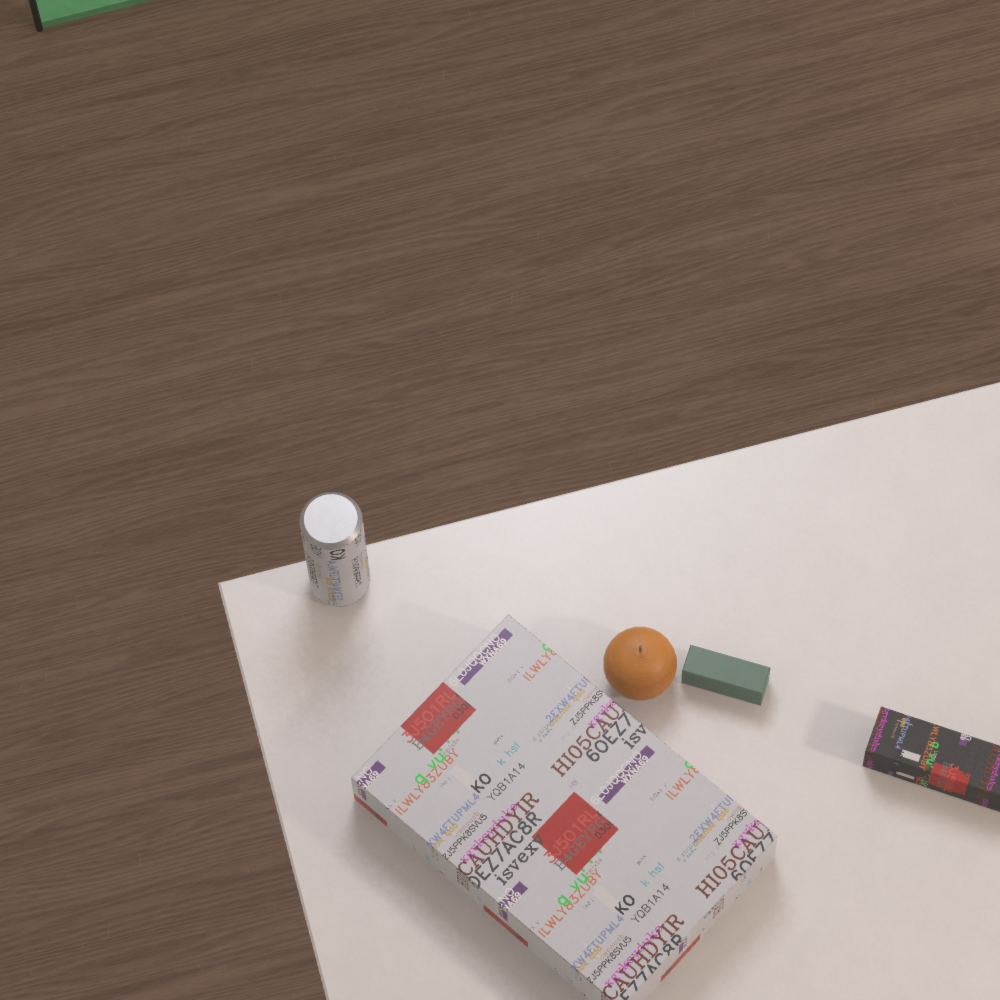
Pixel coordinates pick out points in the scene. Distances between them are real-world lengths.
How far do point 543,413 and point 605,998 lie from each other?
1.325 metres

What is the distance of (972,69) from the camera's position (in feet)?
14.779

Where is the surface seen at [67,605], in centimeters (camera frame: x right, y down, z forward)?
(-48.4, 11.8, 425.0)

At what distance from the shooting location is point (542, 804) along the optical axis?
316.9 cm

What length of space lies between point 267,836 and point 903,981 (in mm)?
1141

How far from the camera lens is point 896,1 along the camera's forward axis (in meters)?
4.545

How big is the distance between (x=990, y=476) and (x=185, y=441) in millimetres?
1265

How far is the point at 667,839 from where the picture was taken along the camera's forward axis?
10.348 feet

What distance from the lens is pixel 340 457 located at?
14.163ft

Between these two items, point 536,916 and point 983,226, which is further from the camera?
point 983,226

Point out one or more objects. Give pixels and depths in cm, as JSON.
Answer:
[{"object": "block", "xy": [725, 675], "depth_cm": 323.9}, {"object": "can", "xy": [335, 548], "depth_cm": 318.5}]

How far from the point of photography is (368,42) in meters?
4.538

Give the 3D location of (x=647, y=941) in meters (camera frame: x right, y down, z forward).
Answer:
(0.121, 0.363, 3.119)

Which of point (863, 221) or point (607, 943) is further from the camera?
point (863, 221)

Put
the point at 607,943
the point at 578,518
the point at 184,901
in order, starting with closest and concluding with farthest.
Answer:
the point at 607,943
the point at 578,518
the point at 184,901

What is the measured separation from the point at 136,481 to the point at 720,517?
1.152m

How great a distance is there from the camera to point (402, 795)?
317.5 centimetres

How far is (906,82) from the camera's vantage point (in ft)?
14.762
